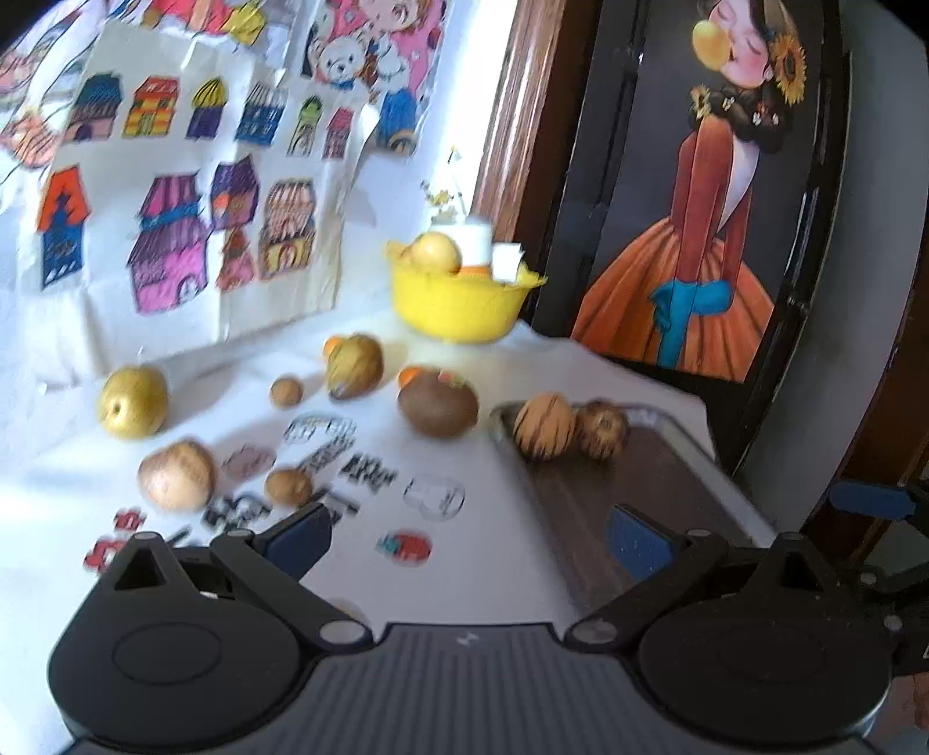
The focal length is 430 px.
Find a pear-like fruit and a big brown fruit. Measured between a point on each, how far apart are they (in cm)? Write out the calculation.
Pear-like fruit: at (353, 366), depth ≈ 35.8 cm
Big brown fruit: at (438, 404), depth ≈ 33.3 cm
Gap in the image plane ≈ 8.1 cm
Depth gap = 35.8 - 33.3 = 2.5 cm
Straight-line distance = √(gap in the image plane² + depth gap²) = √(8.1² + 2.5²) = 8.5 cm
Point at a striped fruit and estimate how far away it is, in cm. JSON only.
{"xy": [544, 427], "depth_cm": 33.5}
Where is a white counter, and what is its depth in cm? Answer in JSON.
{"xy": [499, 558], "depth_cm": 24.8}
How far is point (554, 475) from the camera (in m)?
0.334
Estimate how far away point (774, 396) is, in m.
1.286
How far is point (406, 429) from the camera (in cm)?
35.4
